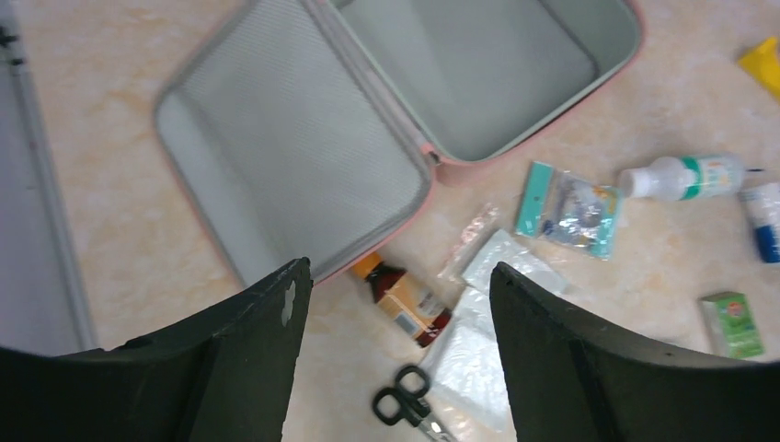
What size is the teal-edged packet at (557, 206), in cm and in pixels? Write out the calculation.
True size ≈ 9.6 cm
Endpoints: (523, 196), (616, 224)
Apparent size = sqrt((616 - 523)^2 + (224 - 196)^2) = 97 px
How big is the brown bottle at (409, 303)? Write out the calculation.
True size ≈ 9.5 cm
Endpoints: (363, 260), (440, 332)
Apparent size = sqrt((440 - 363)^2 + (332 - 260)^2) = 105 px
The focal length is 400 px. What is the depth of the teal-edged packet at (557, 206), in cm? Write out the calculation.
Depth = focal length * true size / apparent size = 400 * 9.6 / 97 = 39.6 cm
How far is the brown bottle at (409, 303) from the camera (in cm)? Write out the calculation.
Depth = focal length * true size / apparent size = 400 * 9.5 / 105 = 36.2 cm
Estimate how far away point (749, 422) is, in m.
0.043
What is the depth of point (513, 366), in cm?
11.7
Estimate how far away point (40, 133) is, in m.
0.428
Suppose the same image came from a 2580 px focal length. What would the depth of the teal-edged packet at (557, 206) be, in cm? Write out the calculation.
Depth = focal length * true size / apparent size = 2580 * 9.6 / 97 = 255.3 cm
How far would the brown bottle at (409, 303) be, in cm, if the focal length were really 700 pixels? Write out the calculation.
Depth = focal length * true size / apparent size = 700 * 9.5 / 105 = 63.3 cm
